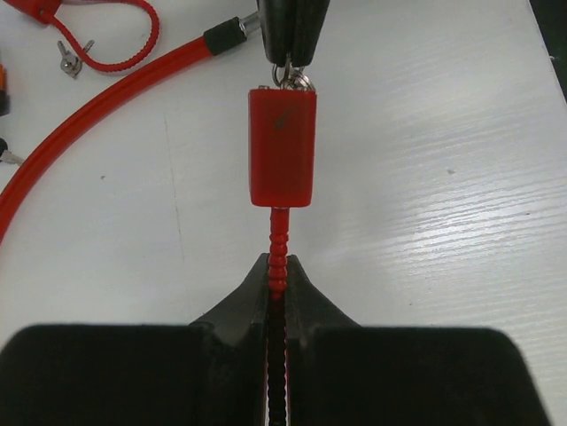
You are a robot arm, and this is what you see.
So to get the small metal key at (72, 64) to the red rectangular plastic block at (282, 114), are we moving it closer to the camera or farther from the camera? closer
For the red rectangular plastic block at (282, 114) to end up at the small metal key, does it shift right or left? left
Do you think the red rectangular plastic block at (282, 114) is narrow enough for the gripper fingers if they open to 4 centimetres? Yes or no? yes
